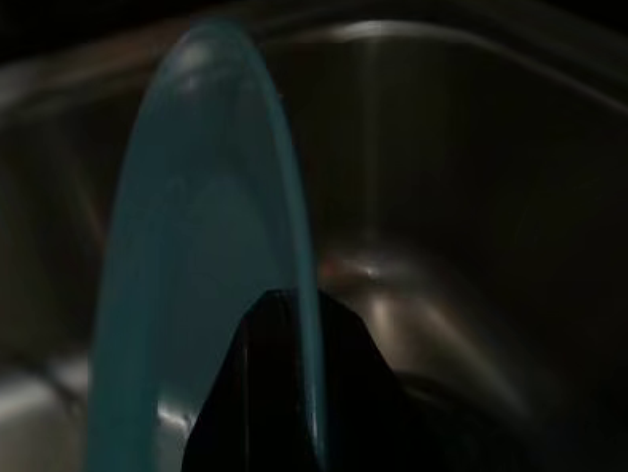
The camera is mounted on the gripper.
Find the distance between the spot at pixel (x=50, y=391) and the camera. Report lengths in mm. 388
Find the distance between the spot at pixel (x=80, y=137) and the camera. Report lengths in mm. 331
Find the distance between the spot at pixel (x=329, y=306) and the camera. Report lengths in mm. 86
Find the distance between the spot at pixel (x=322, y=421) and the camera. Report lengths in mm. 71
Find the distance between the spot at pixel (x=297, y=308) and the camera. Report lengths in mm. 84
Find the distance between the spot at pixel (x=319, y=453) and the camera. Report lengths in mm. 68
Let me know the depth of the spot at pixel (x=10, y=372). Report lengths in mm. 379
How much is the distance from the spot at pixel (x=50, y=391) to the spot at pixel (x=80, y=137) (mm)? 165
